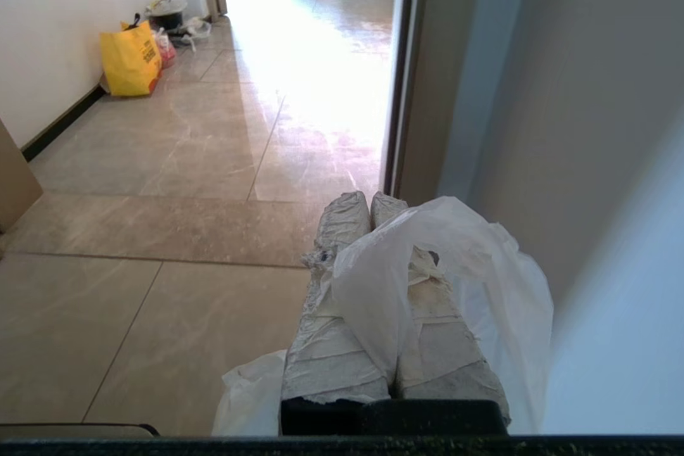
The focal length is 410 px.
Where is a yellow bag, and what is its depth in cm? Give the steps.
Location: (130, 52)
Edges: (104, 69), (160, 54)
Apparent size = √((160 − 104)² + (69 − 54)²) = 58 px
True size ≈ 24.2 cm
Distance = focal length × true size ÷ apparent size = 410 × 24.2 ÷ 58 = 171.1 cm
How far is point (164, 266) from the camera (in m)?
1.011
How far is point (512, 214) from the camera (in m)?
0.612
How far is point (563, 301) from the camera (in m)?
0.460
